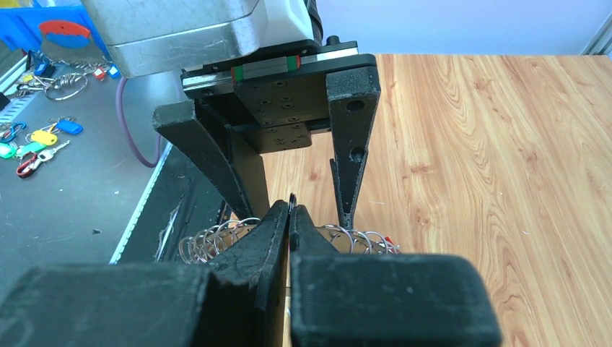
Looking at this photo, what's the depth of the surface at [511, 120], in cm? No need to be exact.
Around 54 cm.

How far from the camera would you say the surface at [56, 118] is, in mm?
Around 593 mm.

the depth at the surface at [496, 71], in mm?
Around 627 mm.

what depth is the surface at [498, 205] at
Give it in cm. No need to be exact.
Around 44 cm.

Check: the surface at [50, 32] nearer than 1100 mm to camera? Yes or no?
Yes.

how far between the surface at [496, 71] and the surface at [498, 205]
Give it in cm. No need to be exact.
Around 33 cm.

